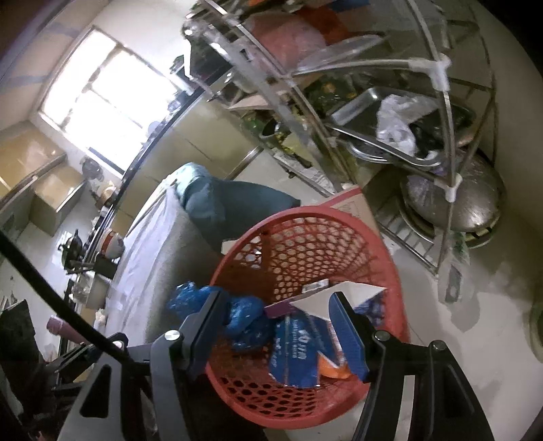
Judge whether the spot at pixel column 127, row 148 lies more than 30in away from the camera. yes
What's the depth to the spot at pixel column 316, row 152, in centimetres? about 50.4cm
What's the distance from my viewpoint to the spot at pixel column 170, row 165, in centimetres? about 145.7cm
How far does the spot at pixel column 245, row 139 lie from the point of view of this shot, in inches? about 61.5in
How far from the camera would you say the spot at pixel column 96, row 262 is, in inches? about 23.2in
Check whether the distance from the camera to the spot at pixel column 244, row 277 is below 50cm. yes
